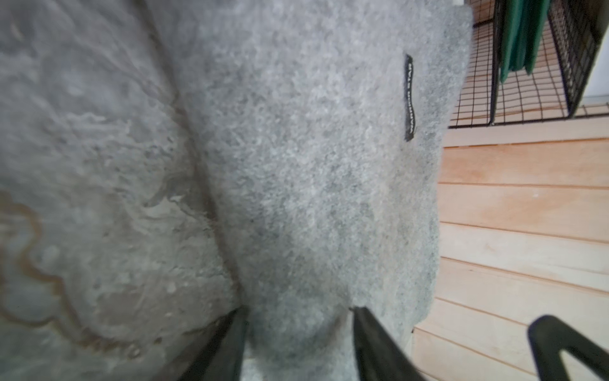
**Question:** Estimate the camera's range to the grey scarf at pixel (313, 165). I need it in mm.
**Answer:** 78 mm.

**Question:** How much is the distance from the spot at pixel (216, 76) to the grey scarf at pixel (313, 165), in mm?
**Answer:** 40 mm.

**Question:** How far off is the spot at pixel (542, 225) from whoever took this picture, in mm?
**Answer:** 332 mm.

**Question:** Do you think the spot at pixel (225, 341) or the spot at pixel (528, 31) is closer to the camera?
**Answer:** The spot at pixel (225, 341).

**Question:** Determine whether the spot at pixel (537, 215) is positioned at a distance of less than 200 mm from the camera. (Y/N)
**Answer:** N.

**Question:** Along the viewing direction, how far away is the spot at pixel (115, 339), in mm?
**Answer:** 64 mm.

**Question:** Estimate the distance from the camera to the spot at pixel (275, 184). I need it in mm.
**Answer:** 72 mm.

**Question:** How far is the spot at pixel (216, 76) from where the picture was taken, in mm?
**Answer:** 58 mm.

